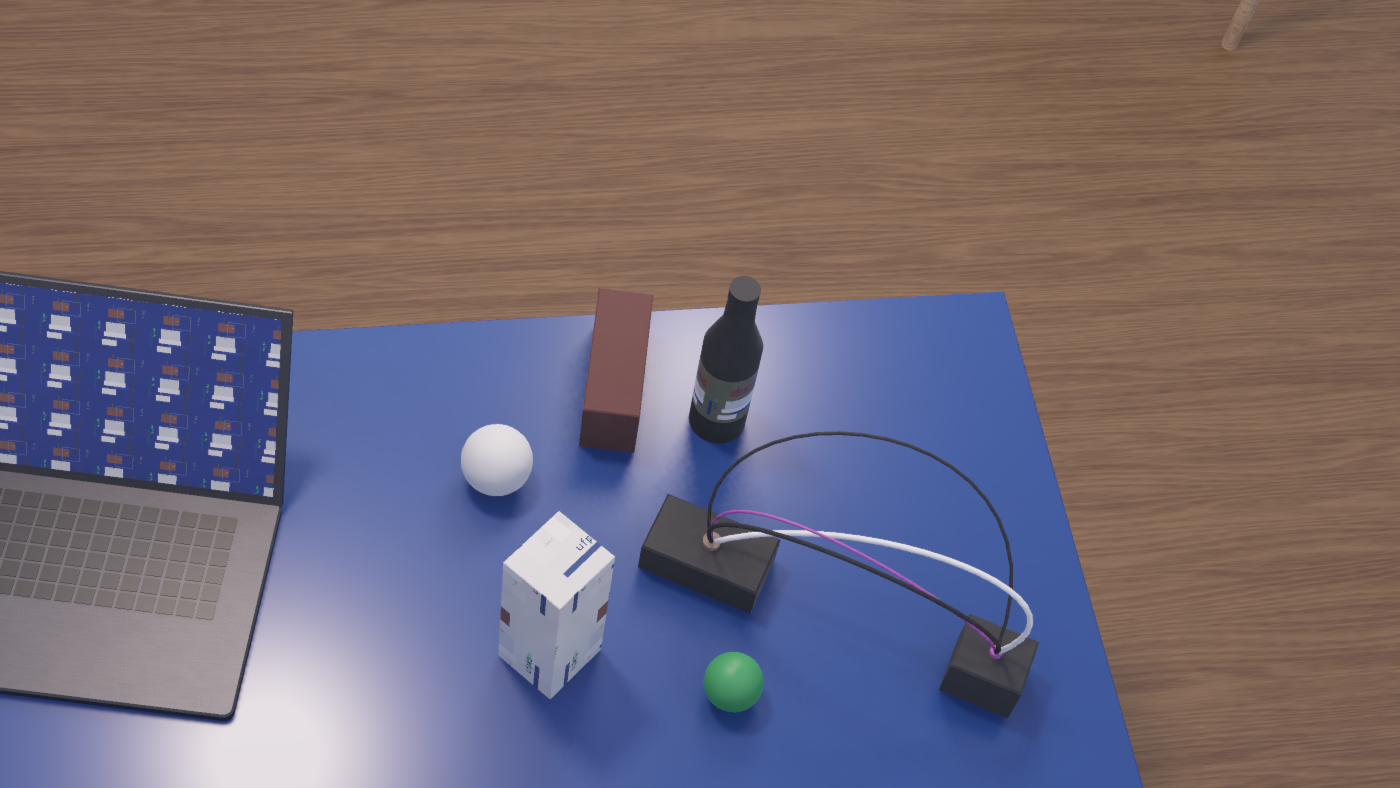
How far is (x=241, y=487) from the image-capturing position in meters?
1.923

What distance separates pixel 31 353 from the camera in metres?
1.865

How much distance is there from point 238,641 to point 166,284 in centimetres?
120.0

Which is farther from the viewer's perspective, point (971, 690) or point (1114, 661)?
point (1114, 661)

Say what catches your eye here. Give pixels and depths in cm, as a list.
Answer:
- block [616, 370]: 199.3 cm
- box [554, 604]: 171.1 cm

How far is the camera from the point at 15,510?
1.897m

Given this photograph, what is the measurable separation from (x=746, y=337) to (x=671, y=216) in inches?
47.86

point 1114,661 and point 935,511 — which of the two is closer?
point 935,511

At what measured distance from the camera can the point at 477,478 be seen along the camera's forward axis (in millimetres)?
1933

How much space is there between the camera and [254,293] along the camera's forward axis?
2.932 metres

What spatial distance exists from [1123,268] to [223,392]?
5.598 feet

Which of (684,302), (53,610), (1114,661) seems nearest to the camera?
(53,610)

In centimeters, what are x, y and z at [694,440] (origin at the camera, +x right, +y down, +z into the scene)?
(-0.6, 4.8, 204.1)

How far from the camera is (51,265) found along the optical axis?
2.920m

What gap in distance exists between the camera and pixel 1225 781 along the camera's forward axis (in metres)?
2.667

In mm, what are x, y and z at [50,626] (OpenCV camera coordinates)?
(-606, 217, 1836)

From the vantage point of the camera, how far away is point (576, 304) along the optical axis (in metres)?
2.985

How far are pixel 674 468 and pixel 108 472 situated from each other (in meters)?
0.560
